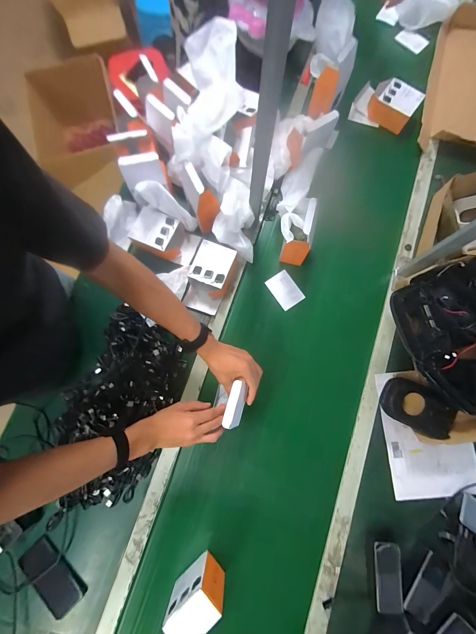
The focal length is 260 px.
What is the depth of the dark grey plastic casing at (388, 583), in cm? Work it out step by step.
Edges: (386, 542), (390, 615)
Actual size ~ 15.3 cm
Size in pixels = sqrt((390 - 386)**2 + (615 - 542)**2) = 73 px
Depth = focal length * actual size / size in pixels = 260 * 15.3 / 73 = 54.5 cm
